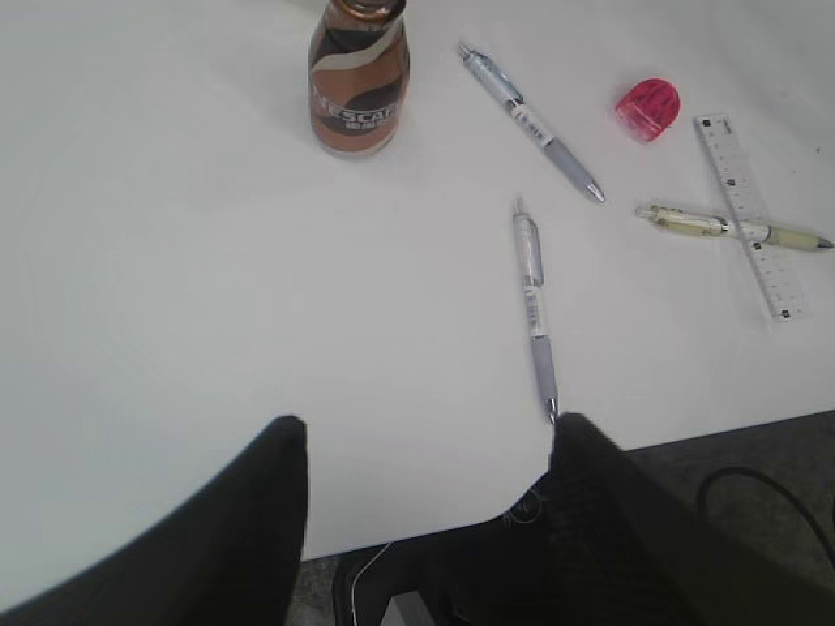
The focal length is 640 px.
the coffee bottle located at column 358, row 61 forward separation from the jaw tips along the gripper's pointing direction: 0.243 m.
hand lateral shift for the coffee bottle located at column 358, row 61: Left 0.035 m.
the coffee bottle located at column 358, row 61 vertical alignment error from the tool axis, hand camera: Up 0.065 m.
